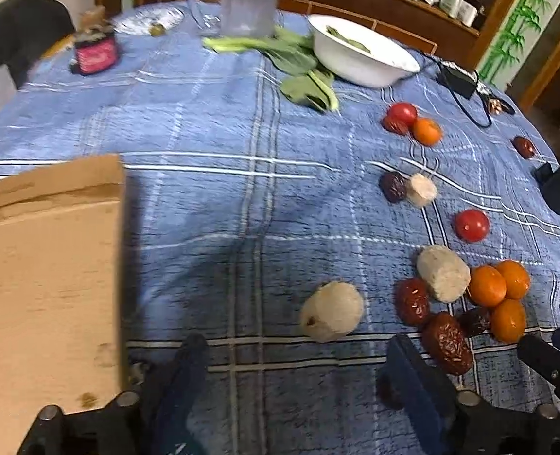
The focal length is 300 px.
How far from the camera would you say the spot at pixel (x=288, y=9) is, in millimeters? around 732 mm
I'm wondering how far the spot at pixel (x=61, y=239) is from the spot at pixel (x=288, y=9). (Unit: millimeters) around 893 mm
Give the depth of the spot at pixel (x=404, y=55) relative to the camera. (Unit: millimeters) around 339 mm
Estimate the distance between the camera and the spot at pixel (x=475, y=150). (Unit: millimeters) around 281 mm
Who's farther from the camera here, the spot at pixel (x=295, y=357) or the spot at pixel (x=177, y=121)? the spot at pixel (x=177, y=121)
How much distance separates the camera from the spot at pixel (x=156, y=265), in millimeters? around 169 mm
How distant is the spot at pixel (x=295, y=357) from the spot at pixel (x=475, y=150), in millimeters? around 297 mm
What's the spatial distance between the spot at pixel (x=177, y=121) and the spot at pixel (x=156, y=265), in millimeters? around 137 mm
